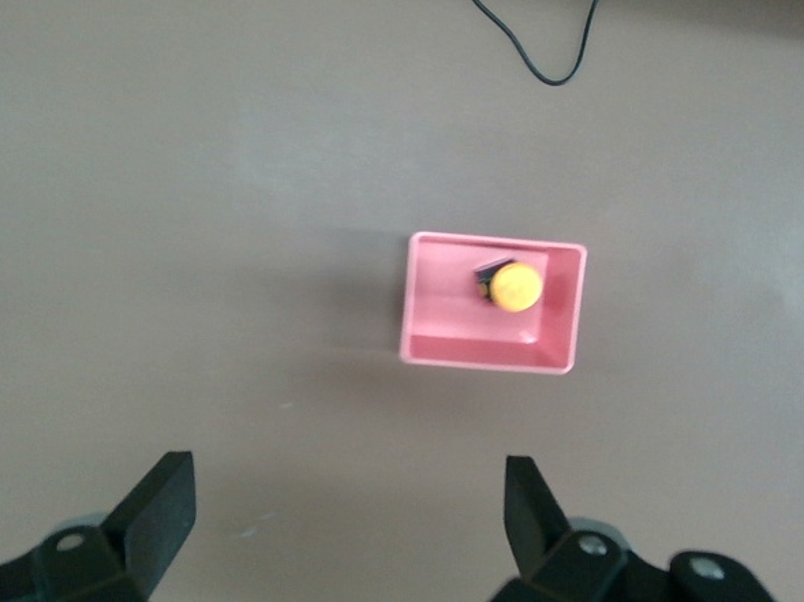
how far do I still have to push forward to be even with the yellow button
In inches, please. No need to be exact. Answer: 10 in
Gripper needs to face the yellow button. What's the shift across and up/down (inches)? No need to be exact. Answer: right by 4 in, up by 1 in
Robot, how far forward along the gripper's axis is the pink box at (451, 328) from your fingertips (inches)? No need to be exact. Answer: 13 in
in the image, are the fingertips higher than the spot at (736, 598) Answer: yes
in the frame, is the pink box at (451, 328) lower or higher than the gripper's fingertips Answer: higher
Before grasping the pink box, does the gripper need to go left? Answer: no
